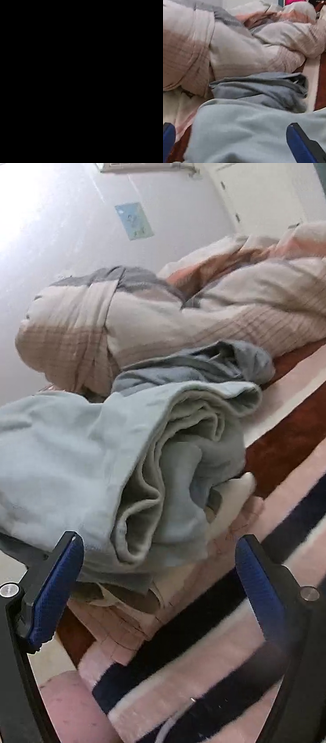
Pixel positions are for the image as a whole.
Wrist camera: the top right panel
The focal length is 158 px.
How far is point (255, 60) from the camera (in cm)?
45.1
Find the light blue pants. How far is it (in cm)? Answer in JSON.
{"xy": [273, 155], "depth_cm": 15.8}
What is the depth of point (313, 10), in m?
0.839
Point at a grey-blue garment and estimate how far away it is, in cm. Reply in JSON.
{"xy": [263, 88], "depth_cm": 37.2}
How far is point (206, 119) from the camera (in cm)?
17.4
